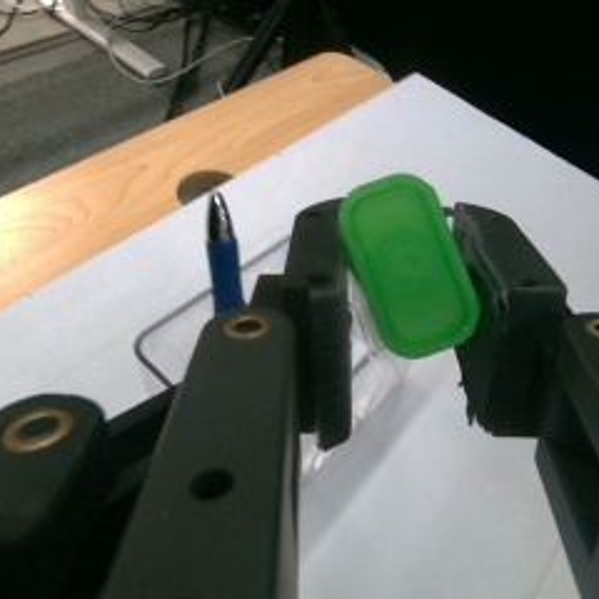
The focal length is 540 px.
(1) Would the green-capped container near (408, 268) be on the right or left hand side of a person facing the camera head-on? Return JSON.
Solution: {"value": "left"}
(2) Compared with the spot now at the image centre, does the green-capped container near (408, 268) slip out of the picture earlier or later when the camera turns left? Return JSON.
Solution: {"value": "earlier"}
